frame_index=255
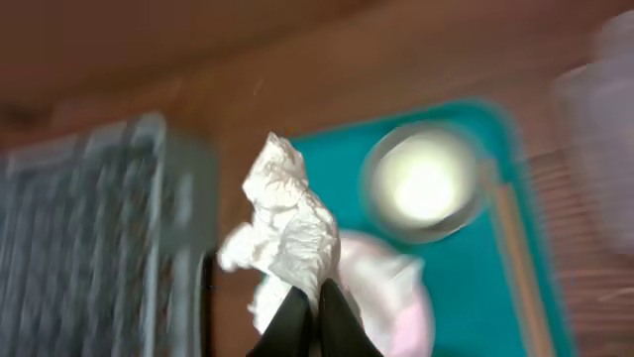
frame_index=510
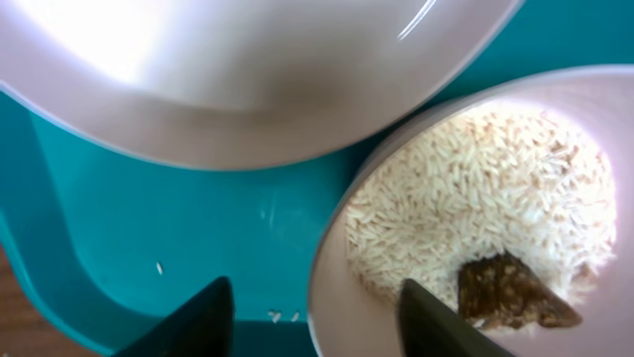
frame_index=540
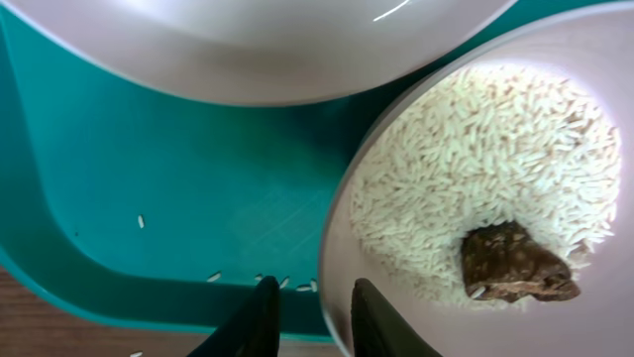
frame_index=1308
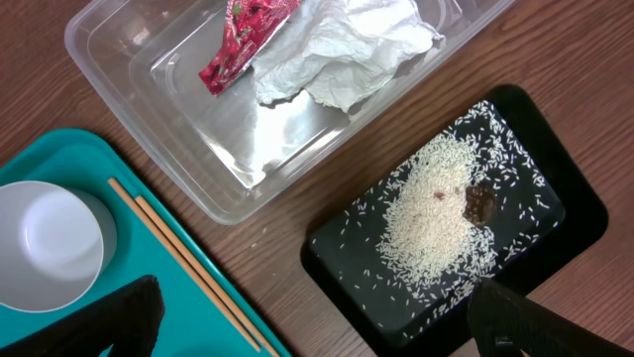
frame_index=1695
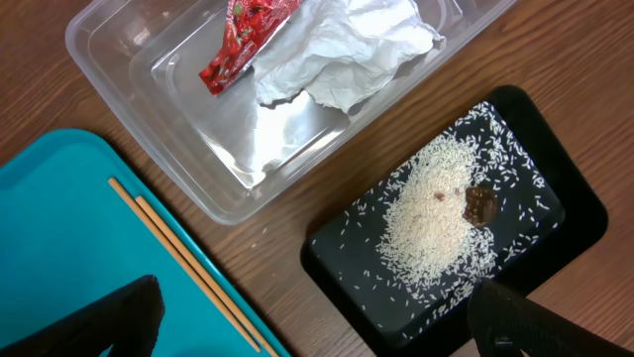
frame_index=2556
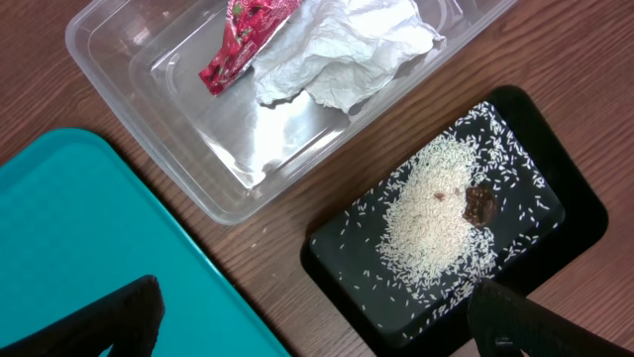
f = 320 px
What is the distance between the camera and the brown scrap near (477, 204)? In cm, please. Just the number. 33.7
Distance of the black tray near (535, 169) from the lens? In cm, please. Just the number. 34.8
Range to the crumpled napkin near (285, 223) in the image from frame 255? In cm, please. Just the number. 11.5
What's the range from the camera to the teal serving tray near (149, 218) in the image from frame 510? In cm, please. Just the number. 13.8
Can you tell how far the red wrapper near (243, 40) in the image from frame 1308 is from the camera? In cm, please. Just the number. 28.8
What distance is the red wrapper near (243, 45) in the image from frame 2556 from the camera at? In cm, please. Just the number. 28.9
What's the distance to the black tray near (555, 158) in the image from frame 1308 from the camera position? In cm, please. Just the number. 32.7
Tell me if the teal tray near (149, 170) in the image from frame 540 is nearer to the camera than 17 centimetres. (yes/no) yes
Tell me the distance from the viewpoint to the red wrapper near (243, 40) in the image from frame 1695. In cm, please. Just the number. 28.8
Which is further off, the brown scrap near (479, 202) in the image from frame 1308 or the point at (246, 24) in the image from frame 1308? brown scrap near (479, 202) in the image from frame 1308
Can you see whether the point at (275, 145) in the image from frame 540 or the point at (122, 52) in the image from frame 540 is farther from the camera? point at (275, 145) in the image from frame 540
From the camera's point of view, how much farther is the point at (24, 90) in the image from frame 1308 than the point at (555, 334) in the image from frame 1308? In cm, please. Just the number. 25.8
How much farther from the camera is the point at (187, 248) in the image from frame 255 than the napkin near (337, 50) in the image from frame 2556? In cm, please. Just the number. 13.4
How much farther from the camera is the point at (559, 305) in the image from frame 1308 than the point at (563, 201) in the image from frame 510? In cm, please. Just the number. 25.7
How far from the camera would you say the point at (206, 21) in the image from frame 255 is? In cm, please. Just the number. 46.6
